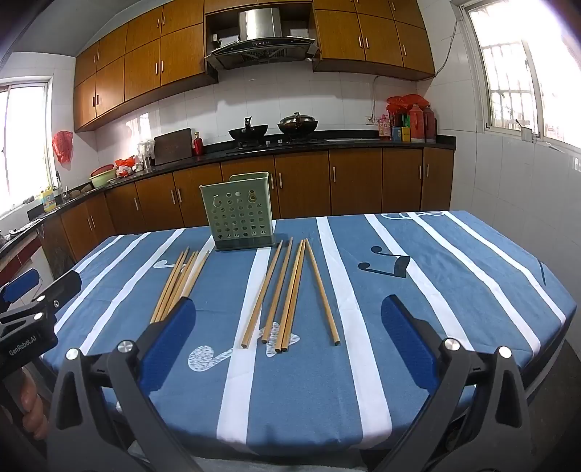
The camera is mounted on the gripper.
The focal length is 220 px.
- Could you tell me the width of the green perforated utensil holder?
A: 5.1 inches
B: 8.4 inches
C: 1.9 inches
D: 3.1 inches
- A
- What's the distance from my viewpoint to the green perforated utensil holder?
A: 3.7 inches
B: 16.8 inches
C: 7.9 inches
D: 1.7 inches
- B
